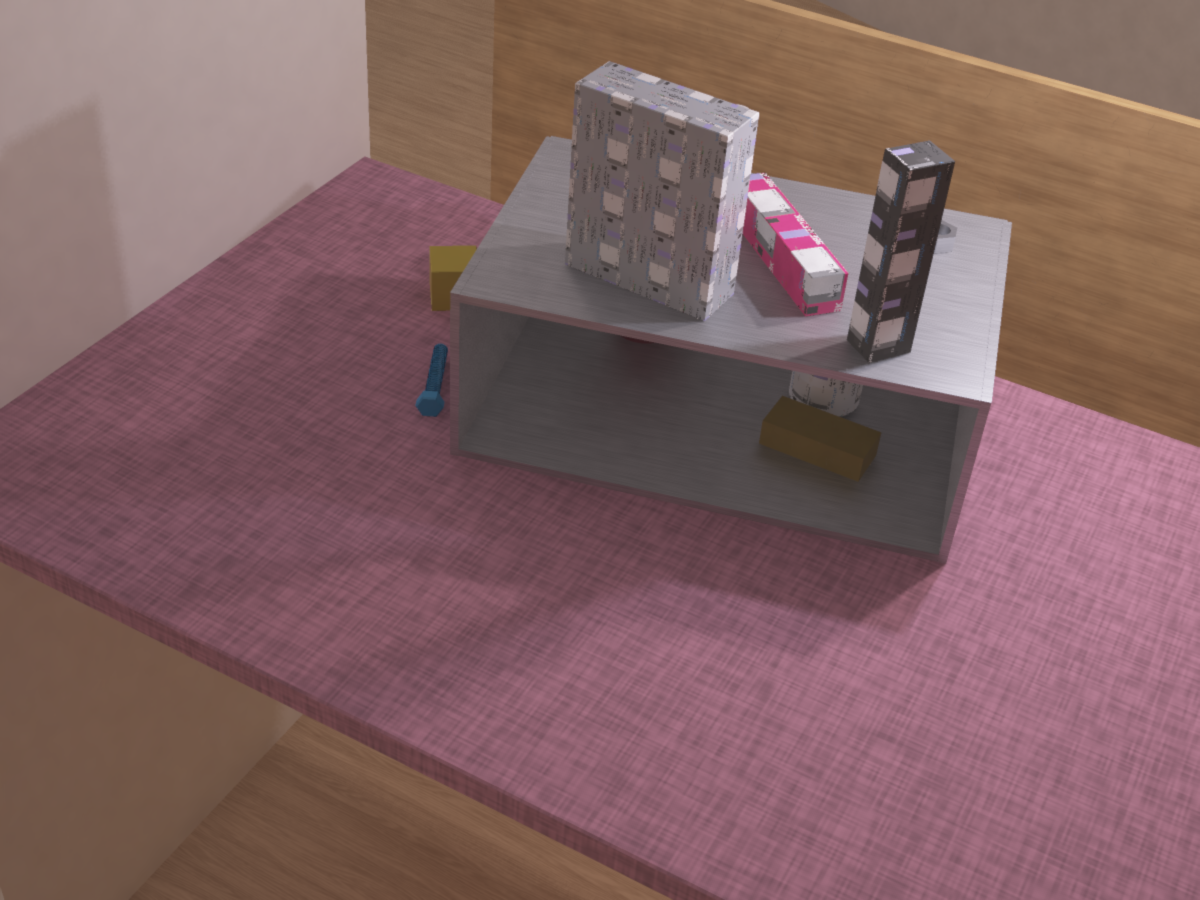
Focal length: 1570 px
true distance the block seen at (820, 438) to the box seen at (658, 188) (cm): 33
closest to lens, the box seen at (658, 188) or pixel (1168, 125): box seen at (658, 188)
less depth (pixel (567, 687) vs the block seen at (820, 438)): pixel (567, 687)
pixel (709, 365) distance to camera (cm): 168
